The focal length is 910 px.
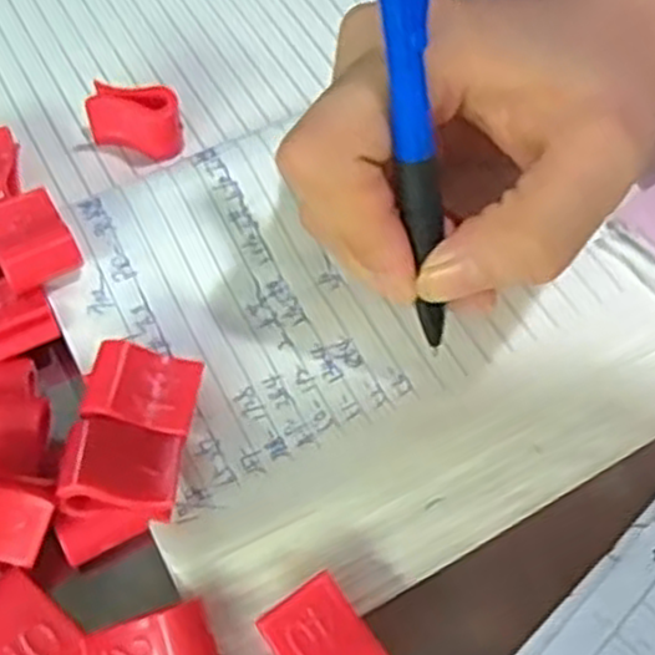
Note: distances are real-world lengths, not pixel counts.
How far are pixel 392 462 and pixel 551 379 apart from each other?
0.164 feet

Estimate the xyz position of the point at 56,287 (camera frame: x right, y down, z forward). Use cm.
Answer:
(-7.3, -1.1, 24.3)

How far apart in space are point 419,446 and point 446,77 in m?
0.093

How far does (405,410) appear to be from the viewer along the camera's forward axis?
0.243 metres

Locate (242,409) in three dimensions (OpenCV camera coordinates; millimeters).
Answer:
(-23, 21, 238)

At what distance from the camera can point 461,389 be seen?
24.7cm

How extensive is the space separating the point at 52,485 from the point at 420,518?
0.292 feet

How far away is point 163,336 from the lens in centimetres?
24.4

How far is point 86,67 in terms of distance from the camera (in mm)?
294

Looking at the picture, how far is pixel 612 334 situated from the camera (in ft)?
0.837

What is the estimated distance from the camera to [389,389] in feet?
0.803

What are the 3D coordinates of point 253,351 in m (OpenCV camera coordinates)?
(-0.020, 0.006, 0.245)

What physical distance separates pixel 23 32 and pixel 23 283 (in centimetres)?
11.4

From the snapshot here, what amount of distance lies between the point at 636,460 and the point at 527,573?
0.043m

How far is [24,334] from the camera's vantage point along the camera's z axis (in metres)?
0.233

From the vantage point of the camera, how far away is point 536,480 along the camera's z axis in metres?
0.238

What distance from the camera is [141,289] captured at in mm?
248

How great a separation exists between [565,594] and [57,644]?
0.119 m
